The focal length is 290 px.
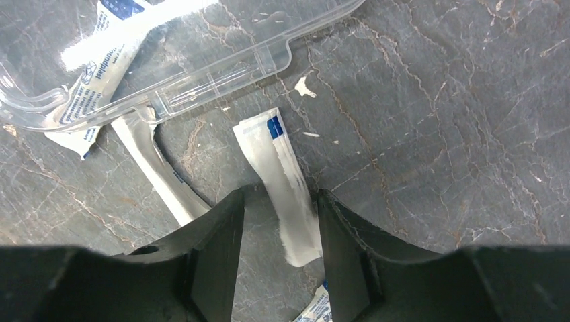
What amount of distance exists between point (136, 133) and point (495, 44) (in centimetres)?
17.1

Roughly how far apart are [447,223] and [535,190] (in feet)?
0.160

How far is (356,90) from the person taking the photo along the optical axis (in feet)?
0.447

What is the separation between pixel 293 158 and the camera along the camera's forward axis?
5.66 inches

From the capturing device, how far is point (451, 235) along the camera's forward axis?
164 mm

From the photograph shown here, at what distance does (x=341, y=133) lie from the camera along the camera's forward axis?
5.64 inches

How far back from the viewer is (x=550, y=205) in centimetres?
15.8

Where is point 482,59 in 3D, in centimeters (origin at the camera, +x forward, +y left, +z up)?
(13.3, -9.2, 4.7)

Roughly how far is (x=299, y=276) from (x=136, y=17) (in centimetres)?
15.5

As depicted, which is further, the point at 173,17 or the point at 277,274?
the point at 277,274

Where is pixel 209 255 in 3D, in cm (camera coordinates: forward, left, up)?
(7.0, 1.8, -2.3)

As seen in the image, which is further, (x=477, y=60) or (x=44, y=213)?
(x=44, y=213)

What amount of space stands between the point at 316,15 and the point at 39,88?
131 millimetres

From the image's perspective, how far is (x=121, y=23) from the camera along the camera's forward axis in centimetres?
12.1

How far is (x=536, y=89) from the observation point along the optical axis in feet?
0.452

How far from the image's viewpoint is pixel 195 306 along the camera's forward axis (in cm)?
6.2

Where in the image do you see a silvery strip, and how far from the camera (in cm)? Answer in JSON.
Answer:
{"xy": [158, 171], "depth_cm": 14.0}
